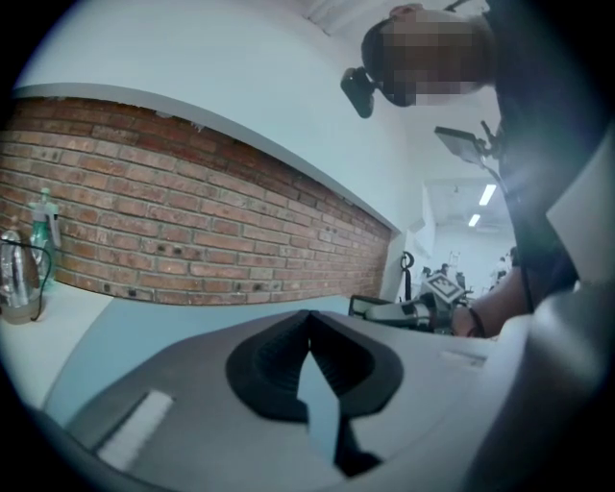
In this picture, how far from the camera is the point at (237, 223)? No need to be exact.

0.5 m.

Estimate the camera's range to the point at (343, 147). No need to be exact.

The camera is 0.7 m from the point at (343, 147).

the camera and the point at (408, 233) less than 3 m apart?

yes

What's the range from the camera to the point at (420, 187)? No need to be exact.

I'd estimate 1.4 m.

How far off is the point at (425, 163) from whoever took this picture? No need to be exact.

1.4 m.

Determine whether the point at (352, 293) is positioned at a distance of less than 2 m from the camera.

yes

Can you tell how far the point at (400, 128) is from the camera? No need to be exact.

About 1.3 m.

